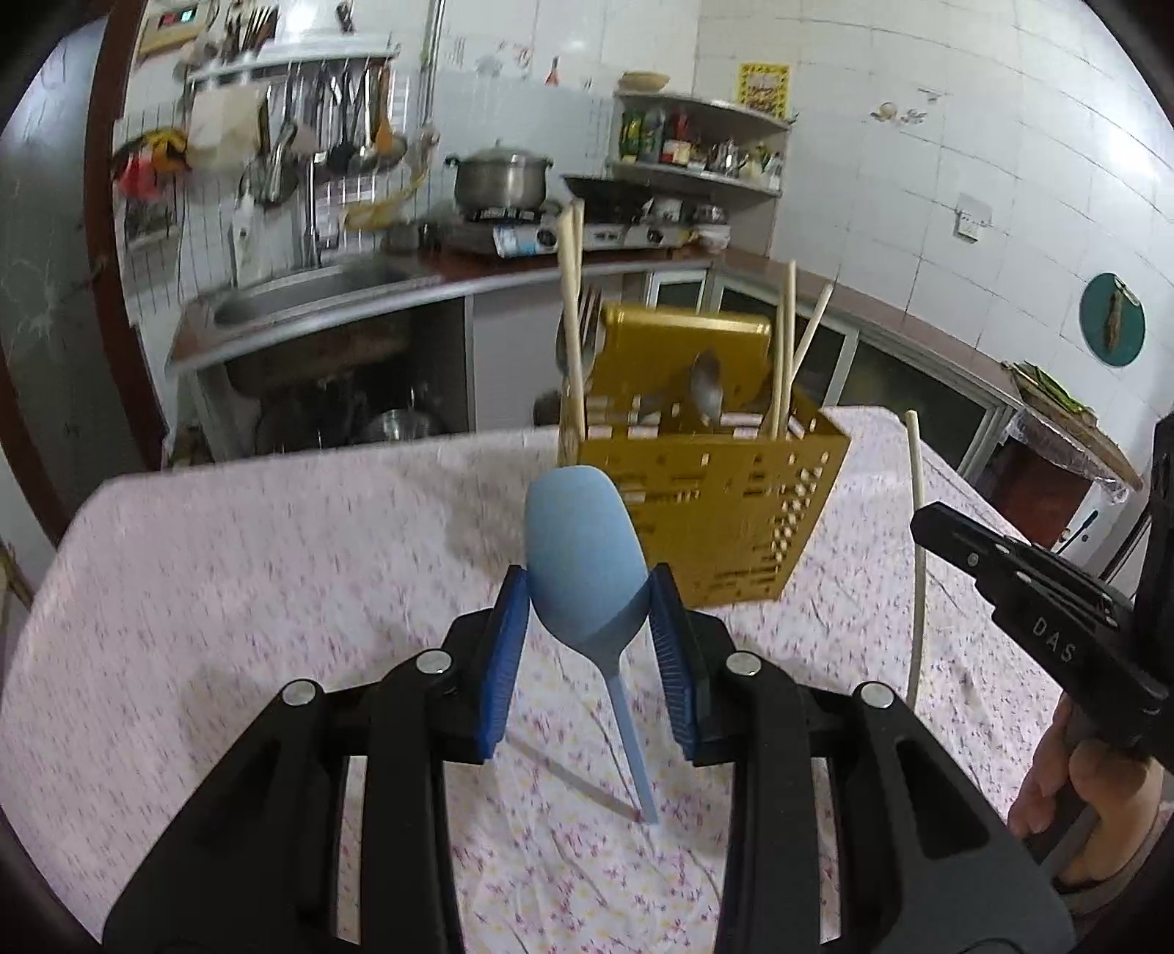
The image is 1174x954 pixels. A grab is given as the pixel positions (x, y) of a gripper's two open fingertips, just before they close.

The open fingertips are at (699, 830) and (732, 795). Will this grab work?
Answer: No

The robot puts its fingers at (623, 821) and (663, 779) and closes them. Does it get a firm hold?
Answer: Yes

